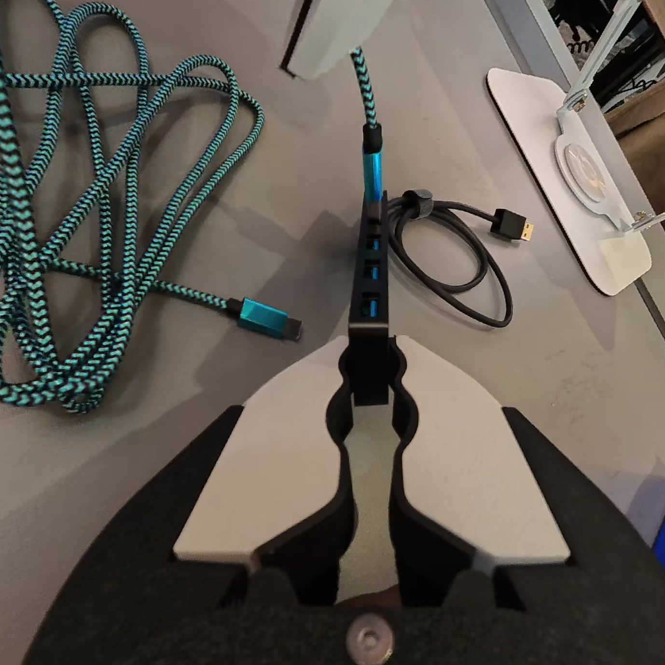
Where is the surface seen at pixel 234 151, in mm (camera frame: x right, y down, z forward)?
(-41, -78, 186)

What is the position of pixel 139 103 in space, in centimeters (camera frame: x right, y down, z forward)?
(-7.2, -8.6, 16.9)

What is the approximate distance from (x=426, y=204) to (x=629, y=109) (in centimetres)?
142.0

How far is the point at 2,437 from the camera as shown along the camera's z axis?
0.111 metres

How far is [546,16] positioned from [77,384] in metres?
0.660

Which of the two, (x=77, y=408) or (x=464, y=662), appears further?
(x=77, y=408)

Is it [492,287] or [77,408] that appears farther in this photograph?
[492,287]

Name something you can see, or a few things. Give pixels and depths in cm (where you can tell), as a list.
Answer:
- black cable coil (457, 254)
- braided cable (62, 219)
- grey worktop (563, 384): 24.1 cm

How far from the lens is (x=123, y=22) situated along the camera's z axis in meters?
0.179

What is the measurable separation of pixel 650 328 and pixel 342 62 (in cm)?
34.7

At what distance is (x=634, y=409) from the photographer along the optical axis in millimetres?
275

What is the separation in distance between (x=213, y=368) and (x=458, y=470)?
98 mm

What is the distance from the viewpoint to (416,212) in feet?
0.707

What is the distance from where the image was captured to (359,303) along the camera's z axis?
0.363 ft

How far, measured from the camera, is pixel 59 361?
0.113 metres

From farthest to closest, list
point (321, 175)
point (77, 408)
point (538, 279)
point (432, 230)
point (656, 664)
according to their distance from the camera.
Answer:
point (538, 279), point (432, 230), point (321, 175), point (77, 408), point (656, 664)

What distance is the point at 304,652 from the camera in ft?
0.147

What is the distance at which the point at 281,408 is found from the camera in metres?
0.094
